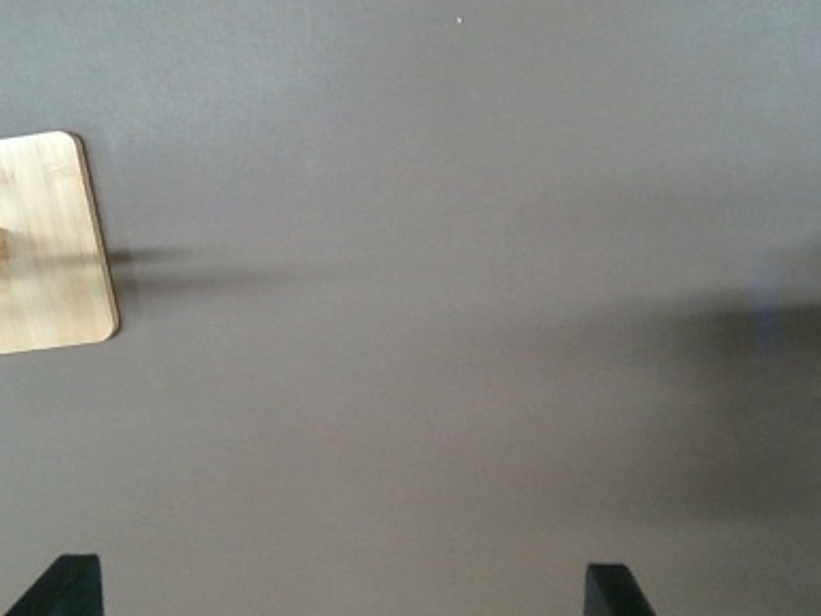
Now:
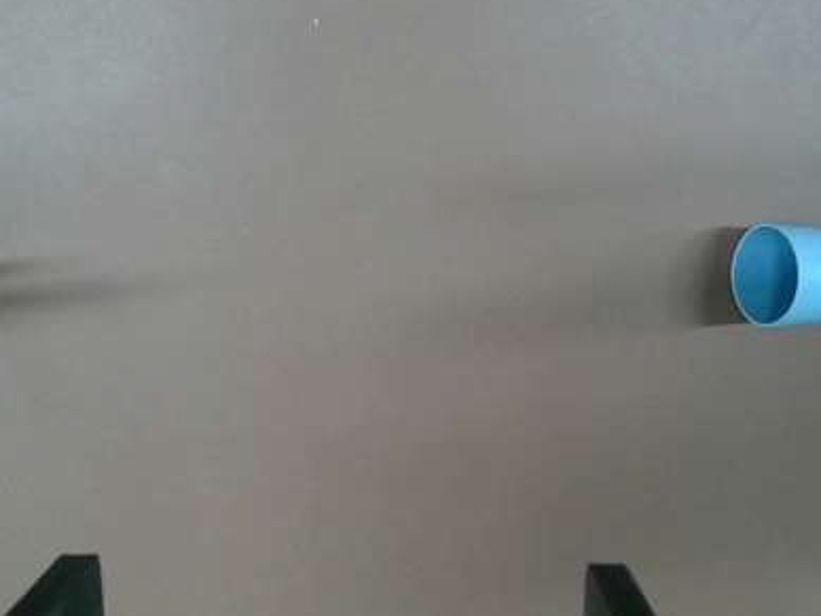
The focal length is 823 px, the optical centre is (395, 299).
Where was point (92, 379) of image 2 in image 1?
[230, 364]
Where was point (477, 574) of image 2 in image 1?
hidden
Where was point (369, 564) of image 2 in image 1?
[489, 561]
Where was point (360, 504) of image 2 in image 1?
[483, 501]
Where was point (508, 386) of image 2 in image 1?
[639, 390]
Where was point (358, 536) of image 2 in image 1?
[480, 533]
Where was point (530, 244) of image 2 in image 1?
[667, 246]
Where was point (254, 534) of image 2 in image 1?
[378, 524]
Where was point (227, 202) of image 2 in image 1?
[366, 196]
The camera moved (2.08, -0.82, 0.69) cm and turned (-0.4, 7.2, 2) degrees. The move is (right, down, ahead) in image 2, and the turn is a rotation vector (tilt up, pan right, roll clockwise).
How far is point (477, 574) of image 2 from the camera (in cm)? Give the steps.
Same point in image 1: hidden, so can't triangulate
Depth by eye ≈ 68.7 cm
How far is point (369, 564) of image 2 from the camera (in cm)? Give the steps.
Same point in image 1: (489, 561)
Lens distortion: small
Corrected for the turn = (489, 561) rotated by (0.4, -7.2, -2) degrees = (394, 551)
Disparity in x = 394 - 369 = 25 px
Pixels from centre = 394 - 395 = -1 px
Depth = (focal length * move right - pixels from centre * move ahead) / disparity = (823 * 2.08 - (-1) * 0.69) / 25 = (1711.84 - (-0.69)) / 25 = 1712.53 / 25 = 68.5 cm
